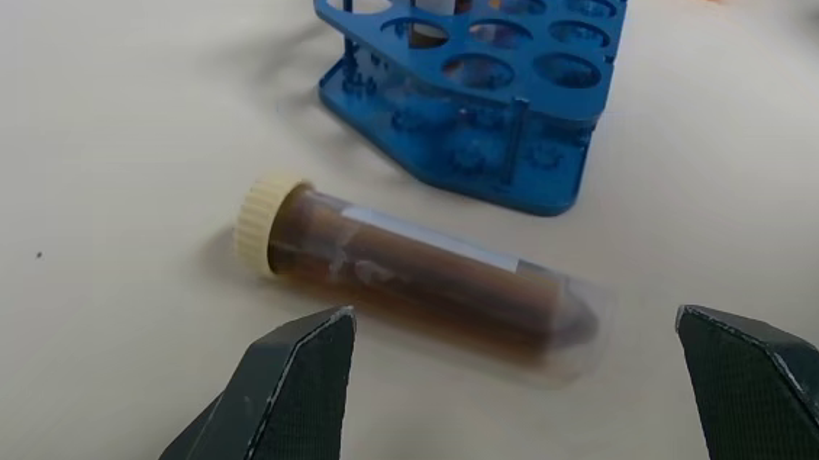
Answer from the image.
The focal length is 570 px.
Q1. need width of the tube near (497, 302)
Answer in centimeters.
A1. About 3.0cm.

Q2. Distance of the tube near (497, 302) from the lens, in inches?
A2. 6.7in.

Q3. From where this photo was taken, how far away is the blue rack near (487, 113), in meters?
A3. I'd say 0.227m.

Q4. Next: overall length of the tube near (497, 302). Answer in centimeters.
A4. Roughly 12.4cm.

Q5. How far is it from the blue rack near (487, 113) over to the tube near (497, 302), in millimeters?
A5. Close to 92mm.

